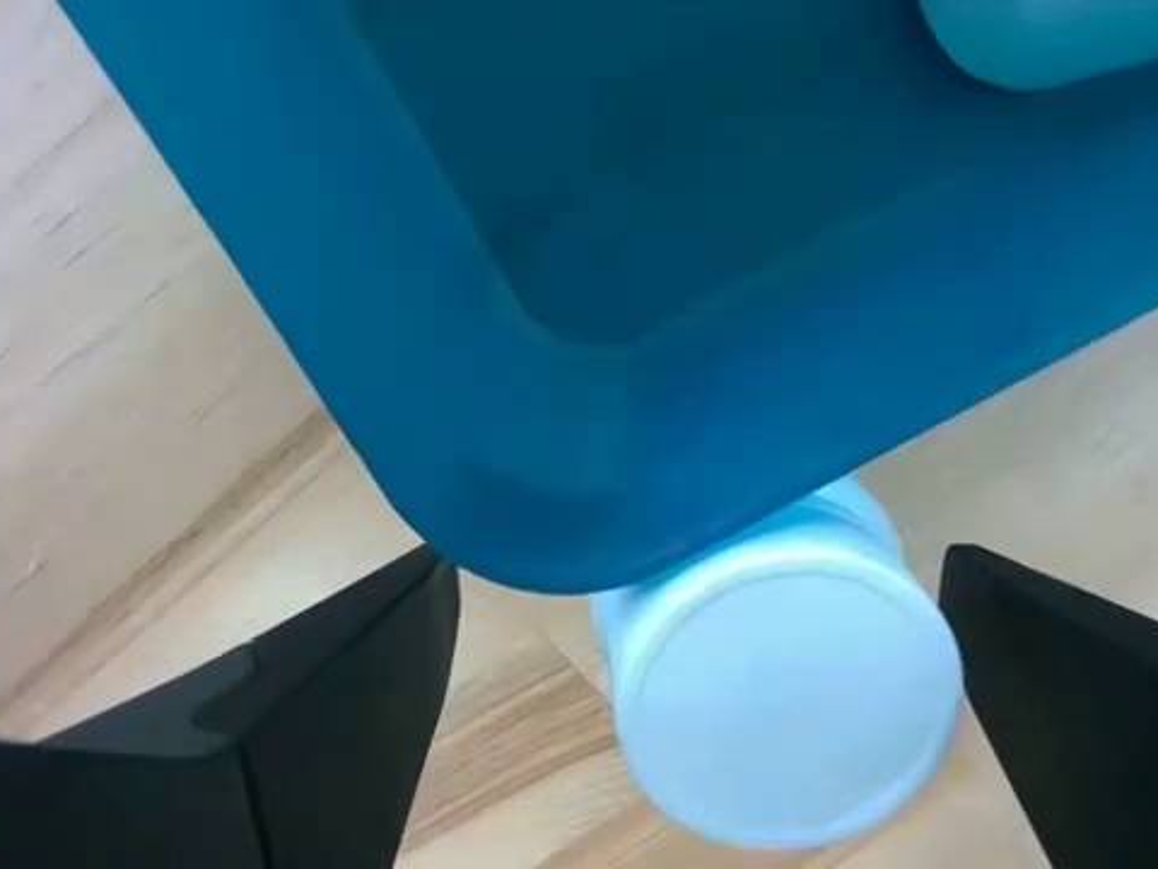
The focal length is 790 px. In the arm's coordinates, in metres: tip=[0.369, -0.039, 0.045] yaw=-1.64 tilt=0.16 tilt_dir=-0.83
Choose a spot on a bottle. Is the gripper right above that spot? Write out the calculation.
Bottle: pixel (780, 650)
Spot straight below the gripper: (706, 583)
Offset right in the picture ≈ 0.002 m
Offset up in the picture ≈ 0.006 m (measured parallel to the ground, though from here the point appears below the landing spot)
Picture right, in the arm's axes = (cos(yaw), sin(yaw)) = (cos(-1.64), sin(-1.64)) = (-0.069, -0.998)
Picture up, in the arm's axes = (-sin(yaw), cos(yaw)) = (0.998, -0.069)
Move = offset right × picture right + offset up × picture up = 0.002 × (-0.069, -0.998) + 0.006 × (0.998, -0.069) = (0.006, -0.002) m
Target = tip + move = (0.369, -0.039) + (0.006, -0.002) = (0.375, -0.041) m
Length of the move = √(0.006² + (-0.002)²) = 0.006 m
Lined up (within 0.02 m)? 0.006 < 0.02, so yes
